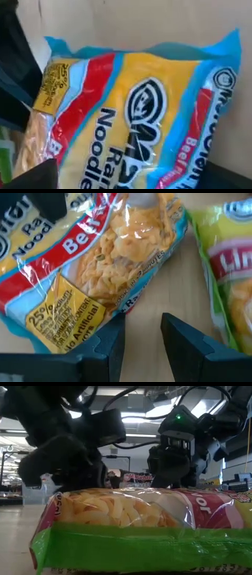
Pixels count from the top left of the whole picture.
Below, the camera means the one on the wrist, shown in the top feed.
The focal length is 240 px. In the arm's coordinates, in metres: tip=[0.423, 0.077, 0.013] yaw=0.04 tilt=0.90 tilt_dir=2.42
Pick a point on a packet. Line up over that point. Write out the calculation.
Packet: pixel (135, 143)
Where the gripper would land: (129, 168)
Gap right in the picture ~ 0.012 m
Gap up in the picture ~ 0.009 m
Picture right, in the arm's axes = (cos(yaw), sin(yaw)) = (cos(0.04), sin(0.04)) = (0.999, 0.040)
Picture up, in the arm's axes = (-sin(yaw), cos(yaw)) = (-0.040, 0.999)
Move = gap right * picture right + gap up * picture up = 0.012 * (0.999, 0.040) + 0.009 * (-0.040, 0.999) = (0.012, 0.009) m
Goal = tip + move = (0.423, 0.077) + (0.012, 0.009) = (0.435, 0.086) m
Distance to move = sqrt(0.012**2 + 0.009**2) = 0.015 m
Lined up before the move (within 0.02 m)? 0.015 < 0.02, so yes
